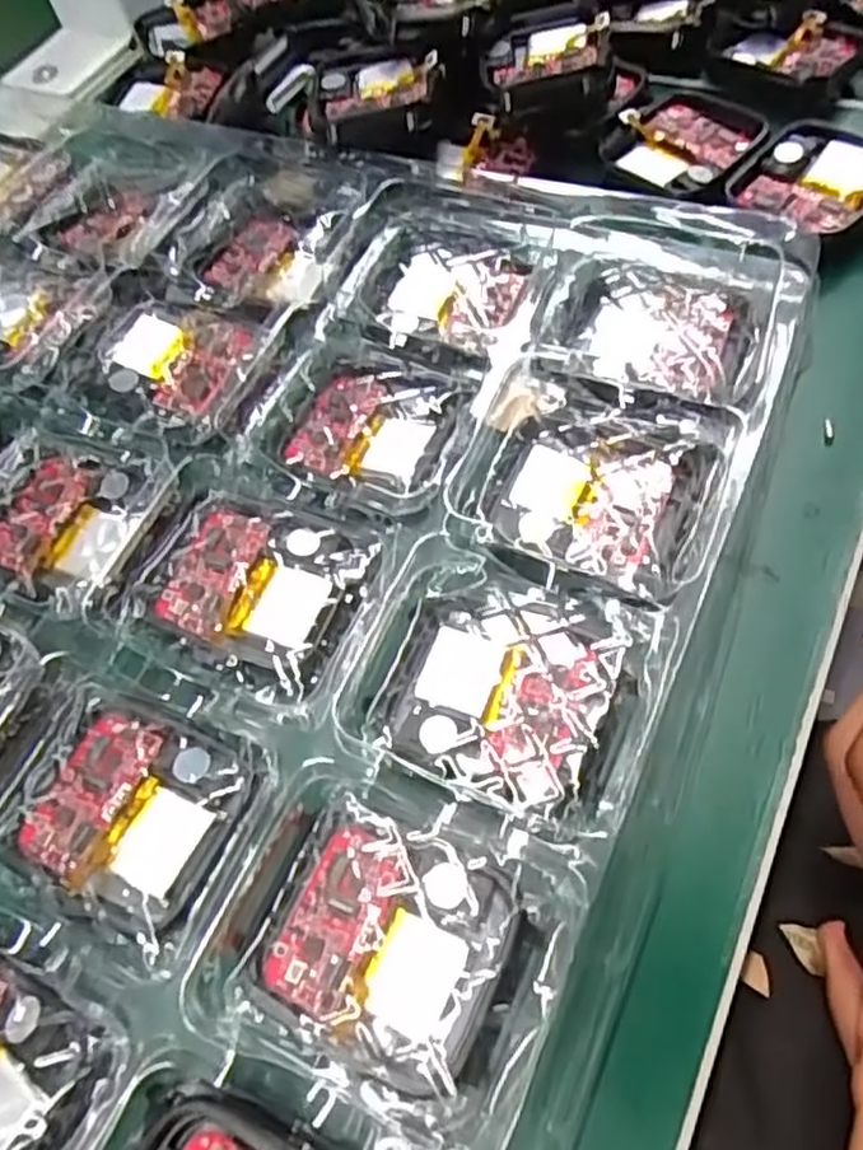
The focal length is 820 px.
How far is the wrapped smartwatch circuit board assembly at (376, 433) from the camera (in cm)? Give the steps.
Edges: (294, 425), (439, 464)
True span ≈ 3.6 cm
Apparent span = √((439 - 294)² + (464 - 425)²) = 150 px
Depth = focal length · true span / apparent span = 820 · 3.6 / 150 = 19.7 cm
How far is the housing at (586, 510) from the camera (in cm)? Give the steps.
Edges: (494, 462), (695, 530)
True span ≈ 4.6 cm
Apparent span = √((695 - 494)² + (530 - 462)²) = 212 px
Depth = focal length · true span / apparent span = 820 · 4.6 / 212 = 17.8 cm
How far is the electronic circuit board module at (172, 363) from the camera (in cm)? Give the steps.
Edges: (103, 351), (257, 351)
True span ≈ 4.0 cm
Apparent span = 257 - 103 = 154 px
Depth = focal length · true span / apparent span = 820 · 4.0 / 154 = 21.3 cm
